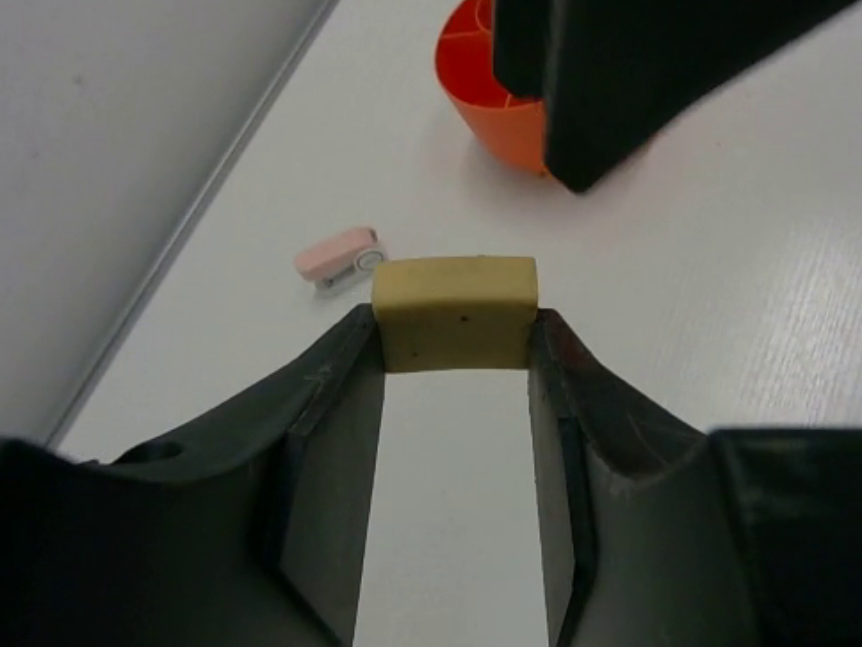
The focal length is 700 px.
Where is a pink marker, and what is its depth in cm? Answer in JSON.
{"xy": [344, 259], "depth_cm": 53.6}
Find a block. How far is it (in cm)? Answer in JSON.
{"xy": [447, 312], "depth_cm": 12.9}
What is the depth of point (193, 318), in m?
0.610
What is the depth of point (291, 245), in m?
0.606
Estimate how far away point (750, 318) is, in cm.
41.6
